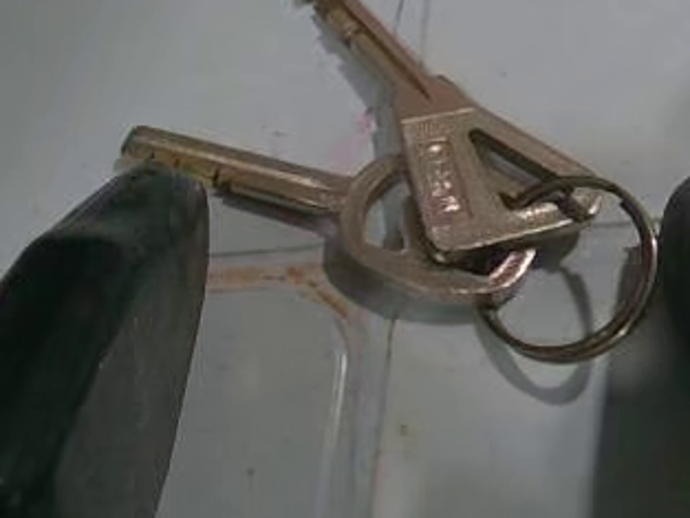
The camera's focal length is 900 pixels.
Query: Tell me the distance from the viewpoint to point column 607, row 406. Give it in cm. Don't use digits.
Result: ten centimetres
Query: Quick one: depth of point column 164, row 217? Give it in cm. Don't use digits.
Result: eight centimetres
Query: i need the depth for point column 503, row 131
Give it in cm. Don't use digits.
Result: eleven centimetres
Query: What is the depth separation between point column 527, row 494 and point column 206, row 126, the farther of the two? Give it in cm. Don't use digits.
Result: three centimetres
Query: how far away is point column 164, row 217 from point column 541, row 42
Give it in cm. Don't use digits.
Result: seven centimetres
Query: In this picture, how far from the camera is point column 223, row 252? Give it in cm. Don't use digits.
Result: eleven centimetres
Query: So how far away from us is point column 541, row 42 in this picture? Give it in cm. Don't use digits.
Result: twelve centimetres
